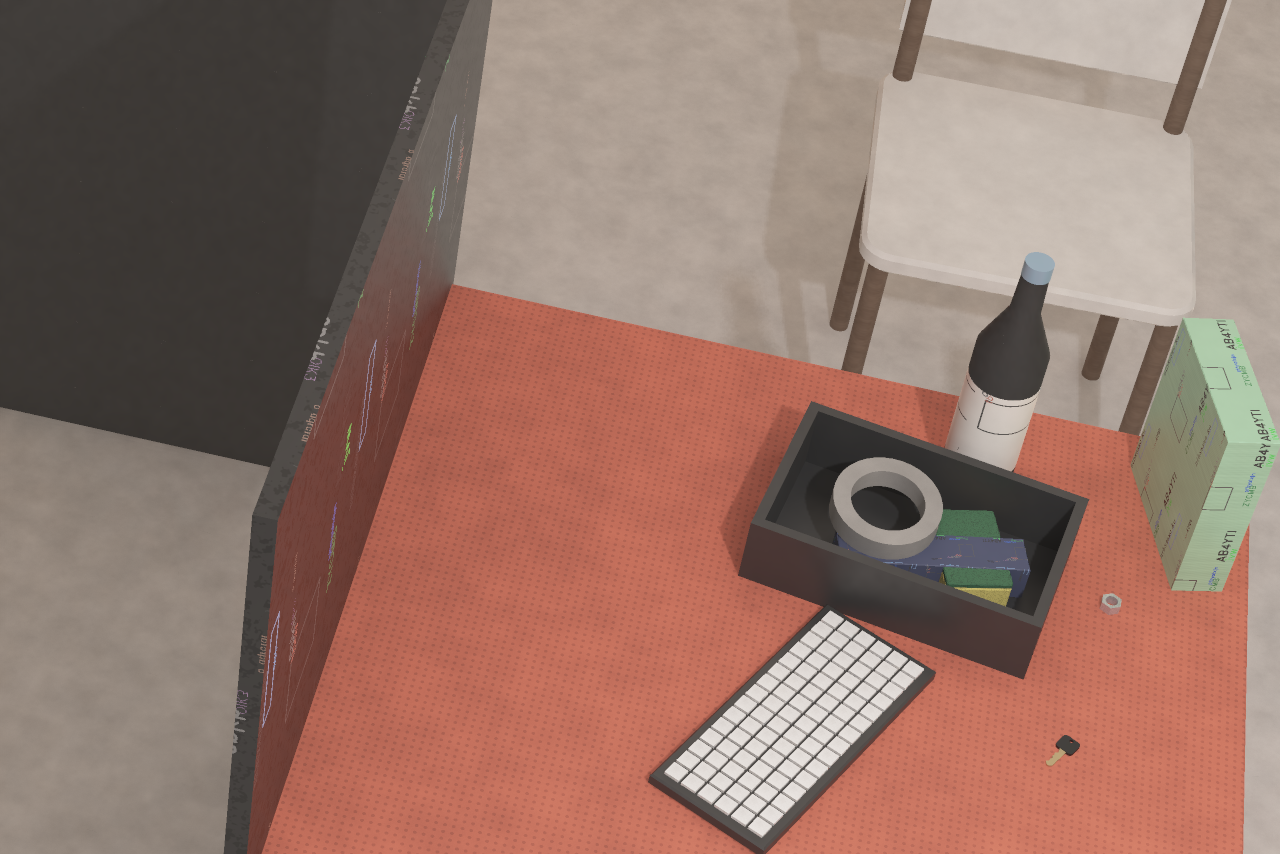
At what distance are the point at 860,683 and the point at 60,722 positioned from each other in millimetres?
1222

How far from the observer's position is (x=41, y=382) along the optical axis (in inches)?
159.25

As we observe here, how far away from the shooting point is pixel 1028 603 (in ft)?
9.997

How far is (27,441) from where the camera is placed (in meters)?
4.054

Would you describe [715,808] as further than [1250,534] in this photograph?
No

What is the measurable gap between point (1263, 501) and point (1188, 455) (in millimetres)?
1320

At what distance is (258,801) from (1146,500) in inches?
42.25

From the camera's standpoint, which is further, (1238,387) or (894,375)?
(894,375)

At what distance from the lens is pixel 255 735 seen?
246.9 cm

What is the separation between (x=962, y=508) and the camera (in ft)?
10.227

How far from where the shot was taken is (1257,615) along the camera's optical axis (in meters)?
4.158

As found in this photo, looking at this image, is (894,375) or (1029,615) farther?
(894,375)

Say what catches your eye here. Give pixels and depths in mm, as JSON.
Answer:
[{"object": "keyboard", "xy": [792, 730], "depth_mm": 2856}, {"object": "nut", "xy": [1109, 607], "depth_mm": 3050}]

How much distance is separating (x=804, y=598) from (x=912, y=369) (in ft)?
4.800

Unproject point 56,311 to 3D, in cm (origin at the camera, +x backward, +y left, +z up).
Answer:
(-395.6, 76.2, 15.1)

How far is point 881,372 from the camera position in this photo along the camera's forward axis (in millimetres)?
4413

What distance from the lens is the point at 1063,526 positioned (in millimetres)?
3085

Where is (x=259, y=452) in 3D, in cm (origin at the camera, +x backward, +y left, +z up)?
(-406.5, 51.1, -3.4)
